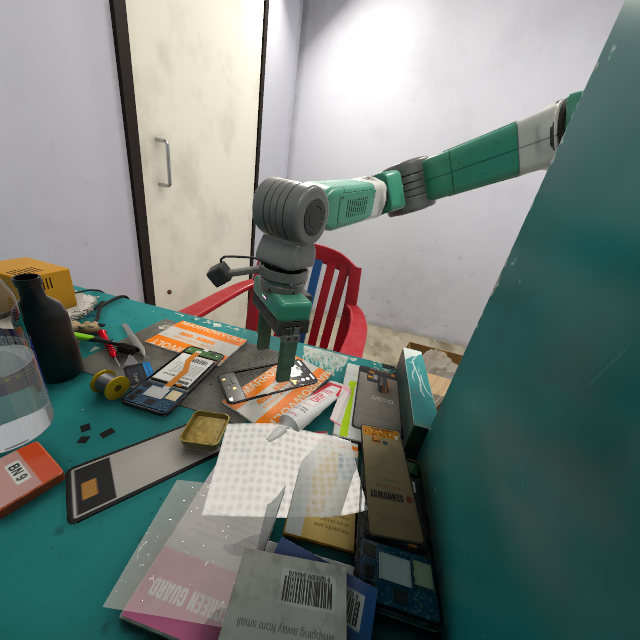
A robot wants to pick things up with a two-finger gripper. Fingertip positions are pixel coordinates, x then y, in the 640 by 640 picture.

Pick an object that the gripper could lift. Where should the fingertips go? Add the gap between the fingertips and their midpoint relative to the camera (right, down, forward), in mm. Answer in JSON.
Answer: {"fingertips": [[87, 384], [125, 399]], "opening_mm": 69, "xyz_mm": [-295, 99, 377]}

